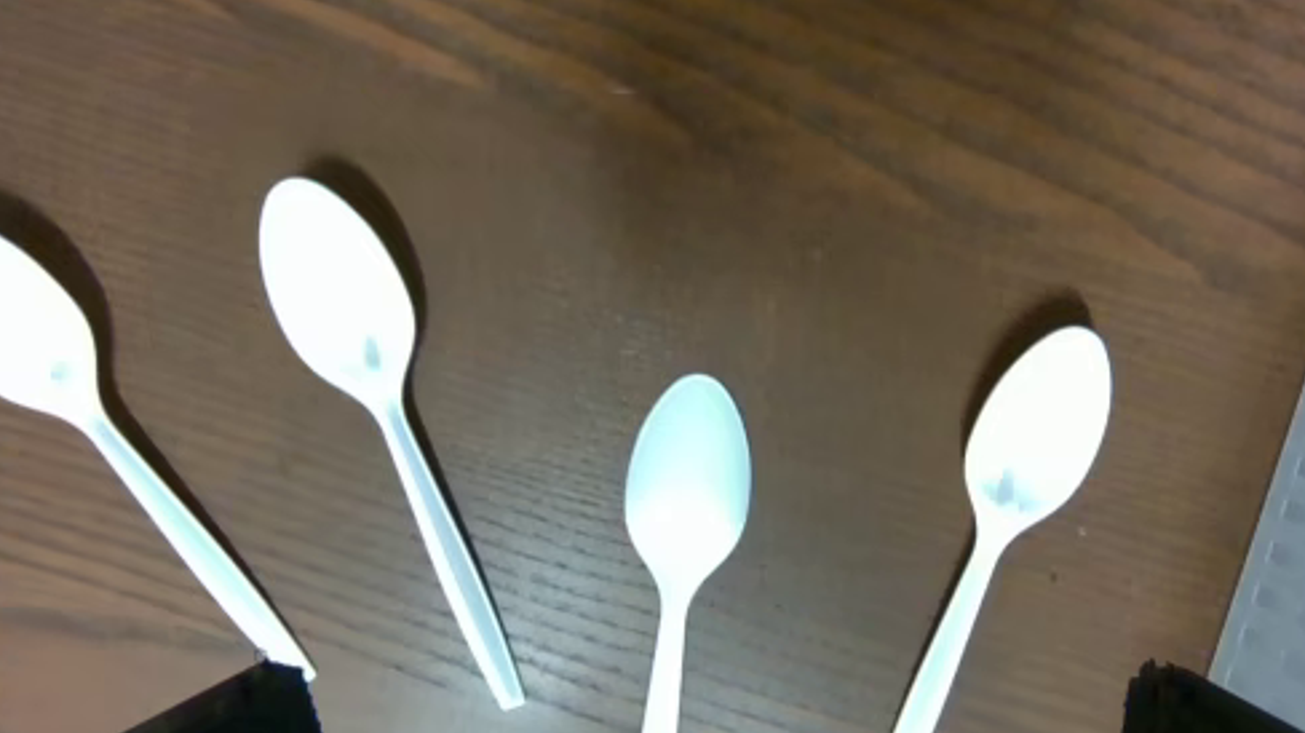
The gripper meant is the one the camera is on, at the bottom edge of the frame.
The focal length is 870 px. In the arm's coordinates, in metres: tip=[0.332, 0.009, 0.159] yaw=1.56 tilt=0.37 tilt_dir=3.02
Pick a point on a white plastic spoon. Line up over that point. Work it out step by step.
White plastic spoon: pixel (688, 474)
Spot straight below the gripper: (681, 471)
Gap right in the picture ≈ 0.003 m
Gap up in the picture ≈ -0.001 m
Picture right, in the arm's axes = (cos(yaw), sin(yaw)) = (cos(1.56), sin(1.56)) = (0.011, 1.000)
Picture up, in the arm's axes = (-sin(yaw), cos(yaw)) = (-1.000, 0.011)
Move = gap right × picture right + gap up × picture up = 0.003 × (0.011, 1.000) + (-0.001) × (-1.000, 0.011) = (0.001, 0.003) m
New position = tip + move = (0.332, 0.009) + (0.001, 0.003) = (0.333, 0.012) m
Distance to move = √(0.001² + 0.003²) = 0.003 m
Lined up to begin with (within 0.02 m)? 0.003 < 0.02, so yes
